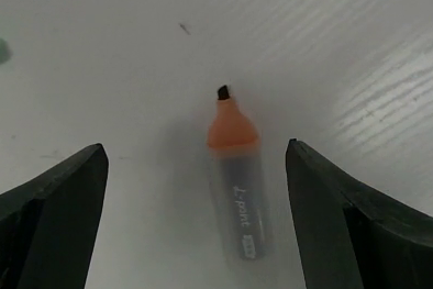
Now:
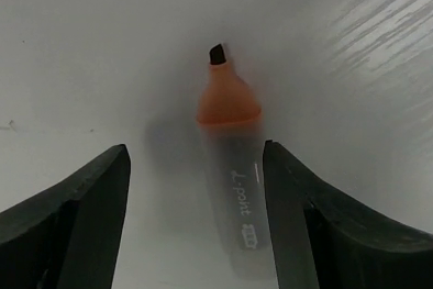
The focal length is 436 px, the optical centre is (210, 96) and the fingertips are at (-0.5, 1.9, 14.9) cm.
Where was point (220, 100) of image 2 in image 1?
[225, 127]
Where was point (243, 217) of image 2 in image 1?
[243, 228]
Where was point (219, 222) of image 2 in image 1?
[222, 233]
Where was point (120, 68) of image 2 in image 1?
[145, 105]
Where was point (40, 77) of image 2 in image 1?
[82, 113]
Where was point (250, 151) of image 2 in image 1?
[249, 169]
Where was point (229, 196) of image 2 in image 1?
[231, 209]
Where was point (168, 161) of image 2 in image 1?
[179, 181]
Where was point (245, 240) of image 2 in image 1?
[245, 250]
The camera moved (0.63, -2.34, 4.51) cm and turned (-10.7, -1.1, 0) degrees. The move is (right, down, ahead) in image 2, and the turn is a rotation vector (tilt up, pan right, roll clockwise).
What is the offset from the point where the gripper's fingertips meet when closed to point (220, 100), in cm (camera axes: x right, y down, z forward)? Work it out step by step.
Same point in image 1: (225, 127)
Lens distortion: small
With the camera's turn undone = (225, 127) rotated by (10.7, 1.1, 0) degrees = (233, 45)
Disparity in y = 45 - 100 = -55 px
Pixels from centre = 45 - 96 = -51 px
Depth = (focal length * move down - pixels from centre * move ahead) / disparity = (436 * (-2.34) - (-51) * 4.51) / (-55) = (-1020.24 - (-230.01)) / (-55) = -790.23 / (-55) = 14.4 cm
Right of the camera = (x - centre x) * depth / focal length = (220 - 210) * 14.4 / 436 = 0.3 cm
Down from the camera = (y - centre y) * depth / focal length = (100 - 96) * 14.4 / 436 = 0.1 cm
Offset = (right, down, depth) - fingertips = (0.3, 0.1, 14.4) - (-0.5, 1.9, 14.9) = (0.8, -1.8, -0.5) cm
Between the fingers? maybe
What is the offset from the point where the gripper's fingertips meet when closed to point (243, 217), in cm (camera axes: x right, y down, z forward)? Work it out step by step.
Same point in image 1: (243, 228)
Lens distortion: small
With the camera's turn undone = (243, 228) rotated by (10.7, 1.1, 0) degrees = (250, 143)
Disparity in y = 143 - 217 = -74 px
Pixels from centre = 143 - 96 = 47 px
Depth = (focal length * move down - pixels from centre * move ahead) / disparity = (436 * (-2.34) - 47 * 4.51) / (-74) = (-1020.24 - 211.97) / (-74) = -1232.21 / (-74) = 16.7 cm
Right of the camera = (x - centre x) * depth / focal length = (243 - 210) * 16.7 / 436 = 1.3 cm
Down from the camera = (y - centre y) * depth / focal length = (217 - 96) * 16.7 / 436 = 4.6 cm
Offset = (right, down, depth) - fingertips = (1.3, 4.6, 16.7) - (-0.5, 1.9, 14.9) = (1.8, 2.7, 1.8) cm
Between the fingers? no
